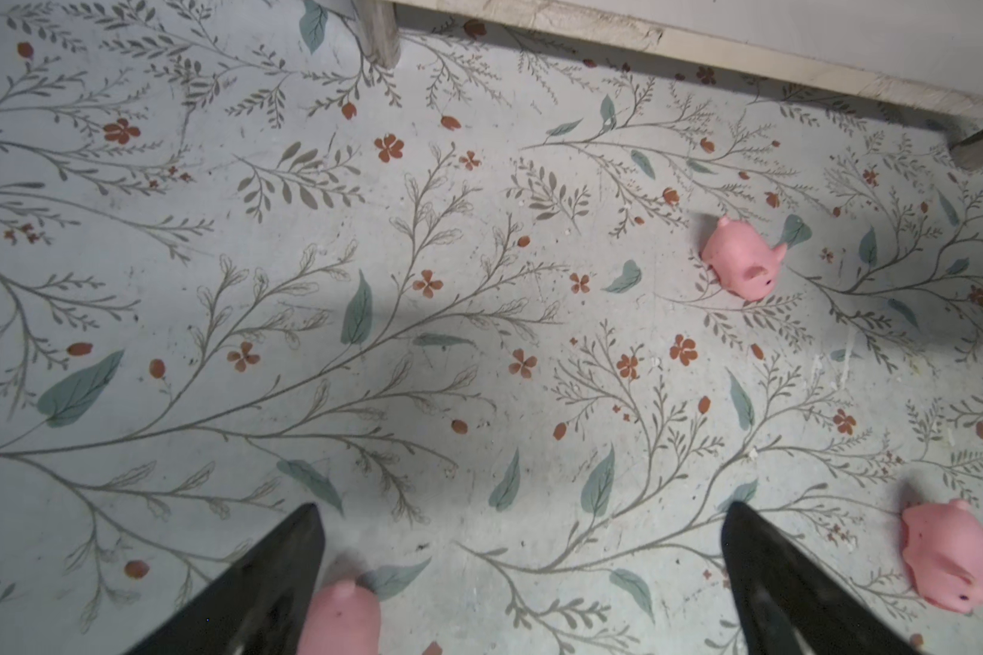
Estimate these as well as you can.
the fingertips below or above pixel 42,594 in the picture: above
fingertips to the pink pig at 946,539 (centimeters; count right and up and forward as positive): (21, -10, 7)
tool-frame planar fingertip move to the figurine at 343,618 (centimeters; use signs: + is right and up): (-6, -7)
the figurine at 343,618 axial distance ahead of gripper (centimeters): 2
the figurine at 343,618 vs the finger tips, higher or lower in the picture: lower
